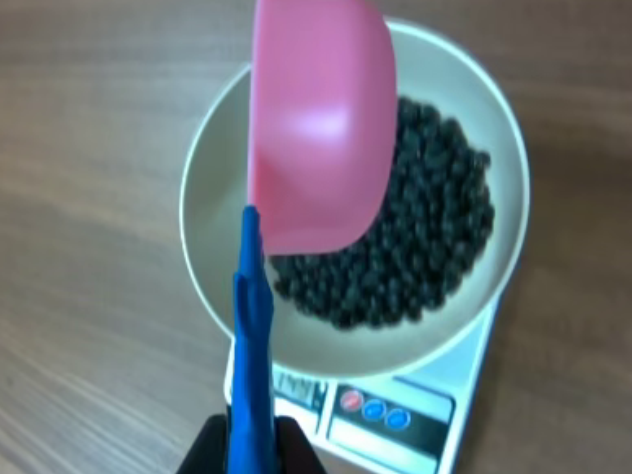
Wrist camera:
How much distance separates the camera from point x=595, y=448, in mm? 291 millimeters
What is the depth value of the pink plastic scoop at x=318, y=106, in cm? 12.4 centimeters
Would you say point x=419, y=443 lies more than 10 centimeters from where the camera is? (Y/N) Y
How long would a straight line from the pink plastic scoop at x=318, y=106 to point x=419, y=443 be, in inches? 9.4 inches
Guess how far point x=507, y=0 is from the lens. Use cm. 32.5 centimeters
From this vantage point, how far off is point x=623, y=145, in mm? 297 millimeters
